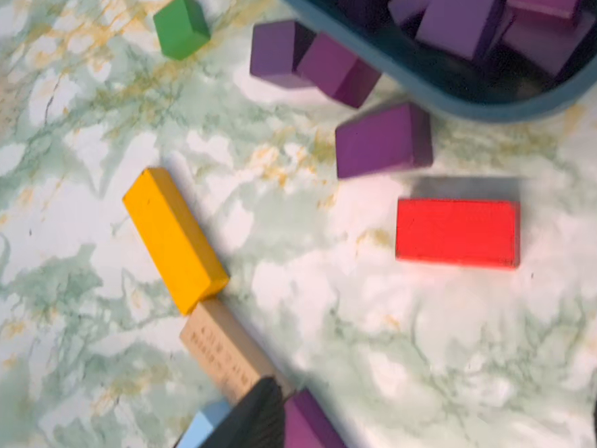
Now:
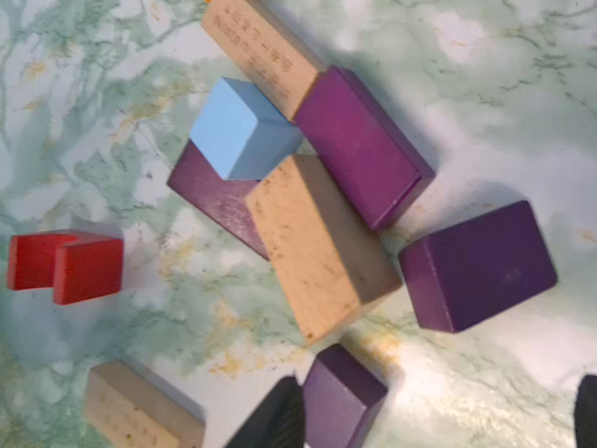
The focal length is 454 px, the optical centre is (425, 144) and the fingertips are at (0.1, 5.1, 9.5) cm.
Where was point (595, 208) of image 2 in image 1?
out of view
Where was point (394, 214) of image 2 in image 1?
out of view
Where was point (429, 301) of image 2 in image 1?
out of view
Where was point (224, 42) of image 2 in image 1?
[200, 358]
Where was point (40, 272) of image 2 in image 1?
out of view
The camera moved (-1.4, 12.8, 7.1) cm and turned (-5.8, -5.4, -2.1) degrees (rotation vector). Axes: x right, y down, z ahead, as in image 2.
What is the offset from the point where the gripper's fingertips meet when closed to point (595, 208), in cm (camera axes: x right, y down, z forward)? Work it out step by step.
Match in image 1: out of view, so can't triangulate
Depth by eye: about 15.3 cm
Right of the camera: about 5.7 cm
Down from the camera: about 2.0 cm
From the fingertips = (right, down, depth) - fingertips = (5.7, 2.0, 15.3) - (0.1, 5.1, 9.5) = (5.6, -3.1, 5.8) cm
Between the fingers? no
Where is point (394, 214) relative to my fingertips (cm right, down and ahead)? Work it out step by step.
Match in image 1: out of view, so can't triangulate
Depth by eye: about 17.3 cm
Right of the camera: about -1.2 cm
Down from the camera: about 2.5 cm
From the fingertips = (right, down, depth) - fingertips = (-1.2, 2.5, 17.3) - (0.1, 5.1, 9.5) = (-1.3, -2.6, 7.8) cm
Between the fingers? no
